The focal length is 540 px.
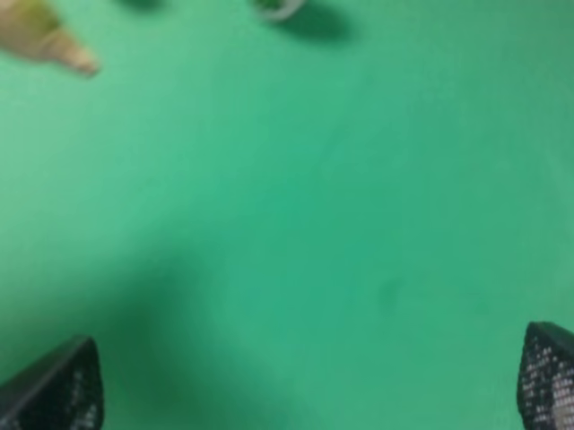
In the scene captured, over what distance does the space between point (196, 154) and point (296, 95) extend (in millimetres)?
113

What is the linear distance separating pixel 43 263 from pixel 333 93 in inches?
11.41

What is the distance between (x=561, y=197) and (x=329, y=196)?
0.18 metres

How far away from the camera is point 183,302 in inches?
15.59

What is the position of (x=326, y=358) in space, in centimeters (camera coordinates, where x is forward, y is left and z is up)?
(36.6, -2.5, -9.6)

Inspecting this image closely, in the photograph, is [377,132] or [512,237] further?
[377,132]

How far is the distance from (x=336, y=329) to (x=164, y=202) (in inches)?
6.94

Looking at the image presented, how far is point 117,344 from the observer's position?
380mm

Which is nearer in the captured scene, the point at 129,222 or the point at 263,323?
the point at 263,323

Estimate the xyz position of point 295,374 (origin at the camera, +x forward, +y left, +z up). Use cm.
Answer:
(36.1, -0.4, -10.4)

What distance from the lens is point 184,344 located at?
378 mm

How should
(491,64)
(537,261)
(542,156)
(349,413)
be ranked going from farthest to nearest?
(491,64)
(542,156)
(537,261)
(349,413)

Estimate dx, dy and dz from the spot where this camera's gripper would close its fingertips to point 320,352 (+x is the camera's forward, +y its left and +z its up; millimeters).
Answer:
(249, -19, -62)

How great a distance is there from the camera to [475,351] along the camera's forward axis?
0.36 meters

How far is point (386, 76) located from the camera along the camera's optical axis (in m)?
0.53

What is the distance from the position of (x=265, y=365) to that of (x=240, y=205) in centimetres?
13.5

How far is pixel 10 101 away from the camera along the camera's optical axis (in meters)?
0.53

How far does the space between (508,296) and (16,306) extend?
1.152 feet

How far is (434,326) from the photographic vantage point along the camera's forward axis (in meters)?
0.38

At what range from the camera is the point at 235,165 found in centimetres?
46.8

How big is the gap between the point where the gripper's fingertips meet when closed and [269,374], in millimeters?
254

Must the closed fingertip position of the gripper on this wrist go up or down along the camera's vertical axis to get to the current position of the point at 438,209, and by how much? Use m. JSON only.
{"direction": "up", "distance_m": 0.035}

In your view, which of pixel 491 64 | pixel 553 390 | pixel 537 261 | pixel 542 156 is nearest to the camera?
pixel 553 390

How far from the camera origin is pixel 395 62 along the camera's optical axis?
0.54m

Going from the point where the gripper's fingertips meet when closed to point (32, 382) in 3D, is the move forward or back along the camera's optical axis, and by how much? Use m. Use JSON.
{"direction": "back", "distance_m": 0.019}

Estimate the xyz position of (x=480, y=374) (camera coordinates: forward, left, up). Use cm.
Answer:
(35.5, -12.3, -10.2)
